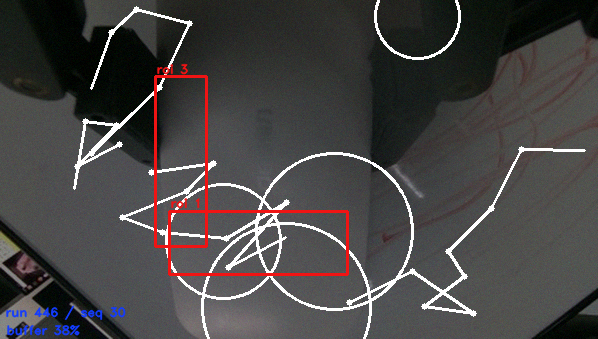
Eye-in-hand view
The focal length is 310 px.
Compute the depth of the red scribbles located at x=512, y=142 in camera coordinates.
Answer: The camera is 0.115m from the red scribbles located at x=512, y=142.
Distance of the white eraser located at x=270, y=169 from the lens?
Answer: Roughly 0.085m from the viewpoint.
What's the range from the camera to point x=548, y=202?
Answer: It's roughly 0.118m from the lens.
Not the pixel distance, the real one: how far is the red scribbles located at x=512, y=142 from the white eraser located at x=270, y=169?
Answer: My estimate is 0.094m.
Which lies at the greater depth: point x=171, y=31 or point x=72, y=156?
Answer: My answer is point x=72, y=156.
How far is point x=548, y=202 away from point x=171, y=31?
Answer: Looks like 0.146m.
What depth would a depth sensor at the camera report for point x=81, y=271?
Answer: About 0.124m from the camera.
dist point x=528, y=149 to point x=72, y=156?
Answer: Estimated: 0.179m.
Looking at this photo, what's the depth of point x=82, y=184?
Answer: 0.125m or so.
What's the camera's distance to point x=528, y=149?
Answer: I'd estimate 0.115m.
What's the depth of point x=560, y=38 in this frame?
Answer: I'd say 0.109m.
